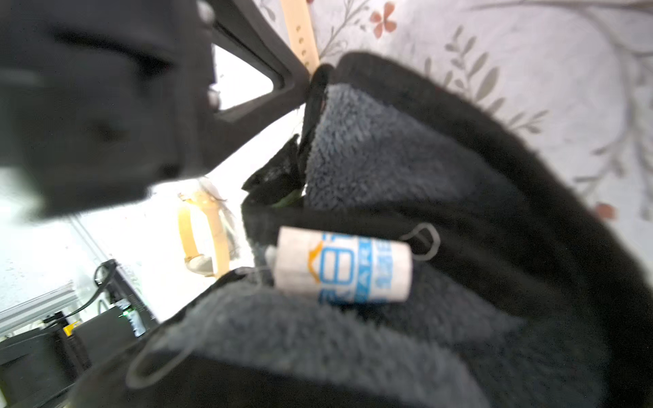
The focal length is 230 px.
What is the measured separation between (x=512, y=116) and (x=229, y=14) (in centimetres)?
10.8

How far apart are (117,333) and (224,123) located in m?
0.397

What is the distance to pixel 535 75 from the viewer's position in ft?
0.266

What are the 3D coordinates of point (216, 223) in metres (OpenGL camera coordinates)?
(-0.084, -0.018, -0.180)

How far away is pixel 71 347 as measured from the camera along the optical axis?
10.95 inches

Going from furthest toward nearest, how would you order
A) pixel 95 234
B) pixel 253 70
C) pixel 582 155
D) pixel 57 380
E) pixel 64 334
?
pixel 95 234 > pixel 64 334 > pixel 57 380 > pixel 253 70 > pixel 582 155

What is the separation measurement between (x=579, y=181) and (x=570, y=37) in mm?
45

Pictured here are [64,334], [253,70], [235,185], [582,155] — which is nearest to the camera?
[582,155]

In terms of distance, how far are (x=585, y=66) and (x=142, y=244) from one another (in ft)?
1.293

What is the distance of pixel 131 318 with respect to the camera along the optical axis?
1.070 ft

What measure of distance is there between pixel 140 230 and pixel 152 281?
0.068 m

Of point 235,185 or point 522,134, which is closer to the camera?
point 522,134

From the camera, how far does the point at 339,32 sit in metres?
0.110

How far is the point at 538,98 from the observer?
0.082 meters

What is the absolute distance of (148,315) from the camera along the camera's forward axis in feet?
1.076

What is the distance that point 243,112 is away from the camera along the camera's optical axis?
0.082 meters

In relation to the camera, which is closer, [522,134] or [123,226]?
[522,134]

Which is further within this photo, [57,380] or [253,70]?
[57,380]

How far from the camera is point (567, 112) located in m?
0.079

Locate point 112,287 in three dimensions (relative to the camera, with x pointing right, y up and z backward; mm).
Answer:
(-331, -128, -358)

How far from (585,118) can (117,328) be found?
481mm

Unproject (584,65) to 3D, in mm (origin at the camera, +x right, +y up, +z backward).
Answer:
(86, 41, -75)

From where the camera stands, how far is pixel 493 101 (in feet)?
0.289
